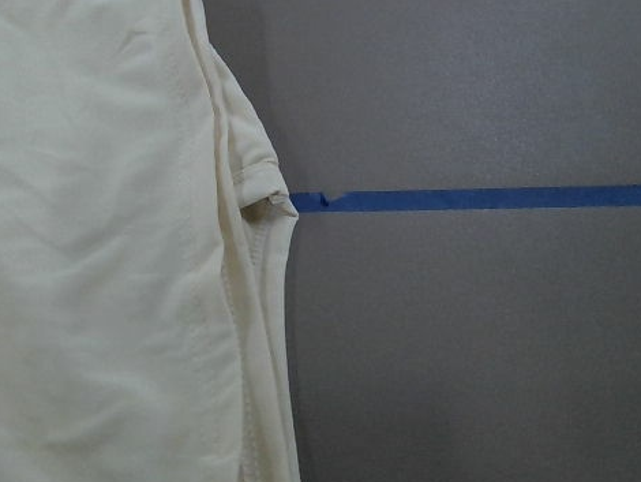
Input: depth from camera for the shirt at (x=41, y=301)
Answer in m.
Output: 0.271 meters.
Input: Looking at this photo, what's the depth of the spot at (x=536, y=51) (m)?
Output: 0.312 meters.
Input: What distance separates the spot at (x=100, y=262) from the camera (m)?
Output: 0.279 meters.
